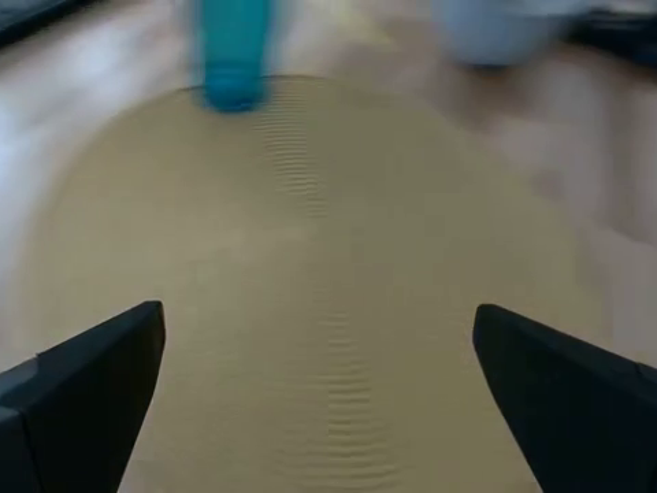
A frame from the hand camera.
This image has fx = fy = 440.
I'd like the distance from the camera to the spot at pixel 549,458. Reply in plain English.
Seen from the camera, the spot at pixel 549,458 lies at a depth of 86 millimeters.
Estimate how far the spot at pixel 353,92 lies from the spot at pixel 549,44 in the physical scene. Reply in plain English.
The straight-line distance between the spot at pixel 549,44 and the spot at pixel 353,92 is 293 millimeters.
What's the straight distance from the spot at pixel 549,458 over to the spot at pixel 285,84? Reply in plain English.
The vector from the spot at pixel 549,458 to the spot at pixel 285,84 has a length of 378 millimeters.
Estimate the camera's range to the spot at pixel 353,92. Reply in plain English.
The spot at pixel 353,92 has a depth from the camera of 417 millimeters.
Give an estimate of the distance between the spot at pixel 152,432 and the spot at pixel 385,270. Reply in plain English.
Measured point to point, the spot at pixel 152,432 and the spot at pixel 385,270 are 168 millimeters apart.
